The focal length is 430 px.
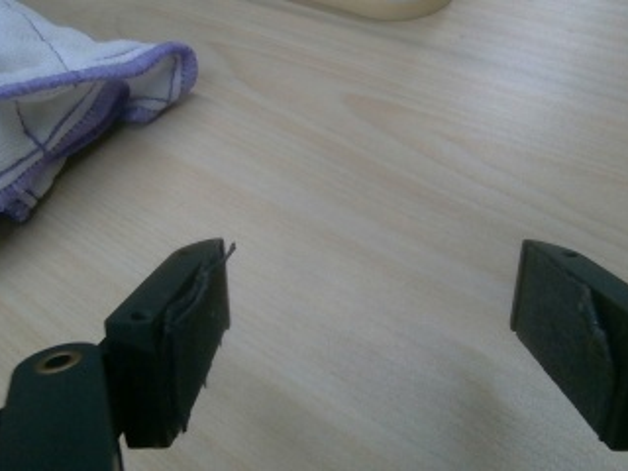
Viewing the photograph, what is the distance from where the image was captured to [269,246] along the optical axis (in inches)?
6.08

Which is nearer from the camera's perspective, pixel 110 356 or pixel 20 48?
pixel 110 356

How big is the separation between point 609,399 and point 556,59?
0.176 metres

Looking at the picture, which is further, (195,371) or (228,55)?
(228,55)

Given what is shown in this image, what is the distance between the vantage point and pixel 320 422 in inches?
4.74

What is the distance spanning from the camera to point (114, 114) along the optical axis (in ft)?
0.620

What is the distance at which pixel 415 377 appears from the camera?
124mm

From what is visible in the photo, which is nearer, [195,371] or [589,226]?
[195,371]

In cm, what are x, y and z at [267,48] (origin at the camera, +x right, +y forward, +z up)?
(-2.3, 21.9, 9.6)

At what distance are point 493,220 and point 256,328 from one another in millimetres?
90

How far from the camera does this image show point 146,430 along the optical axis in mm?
68

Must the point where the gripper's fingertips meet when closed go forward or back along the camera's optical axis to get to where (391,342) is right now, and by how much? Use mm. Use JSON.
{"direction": "forward", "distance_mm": 18}

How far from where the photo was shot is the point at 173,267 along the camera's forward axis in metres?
0.083

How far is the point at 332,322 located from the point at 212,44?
16.8cm

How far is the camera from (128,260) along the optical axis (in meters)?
0.158

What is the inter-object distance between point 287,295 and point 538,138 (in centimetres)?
11.8

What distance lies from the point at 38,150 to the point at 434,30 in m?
0.186

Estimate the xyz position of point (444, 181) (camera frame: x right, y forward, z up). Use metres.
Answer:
(0.050, 0.161, 0.021)

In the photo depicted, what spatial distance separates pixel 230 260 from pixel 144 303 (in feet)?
0.275

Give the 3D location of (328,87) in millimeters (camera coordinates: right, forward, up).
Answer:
(7, 198, 69)

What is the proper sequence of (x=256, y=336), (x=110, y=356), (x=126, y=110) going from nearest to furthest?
(x=110, y=356), (x=256, y=336), (x=126, y=110)

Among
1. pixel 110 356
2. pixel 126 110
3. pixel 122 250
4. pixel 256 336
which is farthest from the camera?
pixel 126 110

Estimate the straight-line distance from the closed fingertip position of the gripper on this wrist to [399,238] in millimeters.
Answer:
42

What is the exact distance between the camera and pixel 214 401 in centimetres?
12.7

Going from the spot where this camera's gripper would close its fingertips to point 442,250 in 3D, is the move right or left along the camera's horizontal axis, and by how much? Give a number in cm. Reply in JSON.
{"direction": "right", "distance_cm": 3.1}

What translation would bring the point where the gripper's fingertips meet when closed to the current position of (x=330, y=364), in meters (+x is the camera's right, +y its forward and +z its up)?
(-0.008, 0.017, -0.032)

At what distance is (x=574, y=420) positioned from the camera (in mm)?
112
